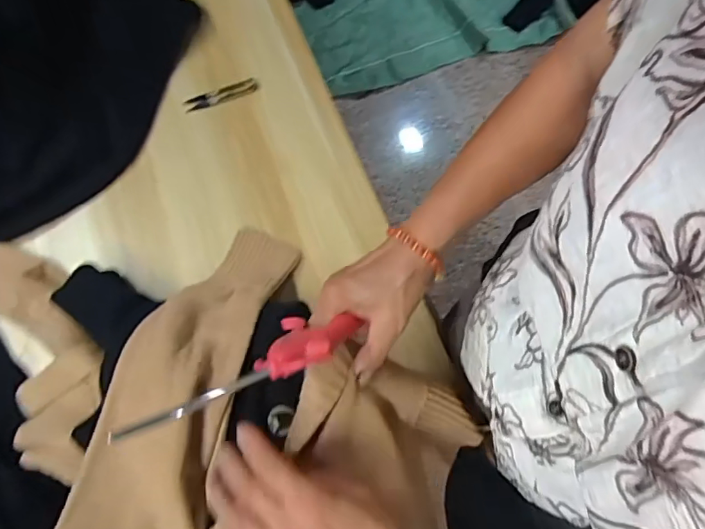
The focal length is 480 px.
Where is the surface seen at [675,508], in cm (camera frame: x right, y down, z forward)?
(14.2, 10.8, 21.2)

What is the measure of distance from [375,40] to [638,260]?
159.7cm

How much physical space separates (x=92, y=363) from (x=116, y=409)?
75 millimetres

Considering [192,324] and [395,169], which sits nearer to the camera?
[192,324]

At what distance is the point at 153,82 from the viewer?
26.16 inches

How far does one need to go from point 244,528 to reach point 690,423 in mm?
278

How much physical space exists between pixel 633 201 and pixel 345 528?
0.259 metres

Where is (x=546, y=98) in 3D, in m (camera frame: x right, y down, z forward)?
(0.146, -0.125, 0.363)

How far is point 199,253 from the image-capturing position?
617mm

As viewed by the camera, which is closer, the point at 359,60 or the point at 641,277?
the point at 641,277

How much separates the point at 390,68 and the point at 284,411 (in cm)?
140.2

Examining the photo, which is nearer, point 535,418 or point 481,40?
point 535,418

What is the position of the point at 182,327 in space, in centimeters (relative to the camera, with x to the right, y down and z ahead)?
(-16.7, 6.2, 47.5)

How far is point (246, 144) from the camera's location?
2.198 feet

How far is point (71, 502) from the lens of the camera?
15.62 inches

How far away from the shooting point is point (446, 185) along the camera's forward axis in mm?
391

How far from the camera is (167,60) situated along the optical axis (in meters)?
0.678

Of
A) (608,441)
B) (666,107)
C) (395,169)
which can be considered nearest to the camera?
(666,107)

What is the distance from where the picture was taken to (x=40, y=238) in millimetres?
585

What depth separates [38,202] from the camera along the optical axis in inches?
24.52

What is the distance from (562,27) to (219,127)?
1.527 m

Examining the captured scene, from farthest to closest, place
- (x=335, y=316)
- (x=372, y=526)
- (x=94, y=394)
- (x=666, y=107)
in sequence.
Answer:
(x=94, y=394)
(x=335, y=316)
(x=372, y=526)
(x=666, y=107)

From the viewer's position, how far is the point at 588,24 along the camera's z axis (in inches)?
13.57
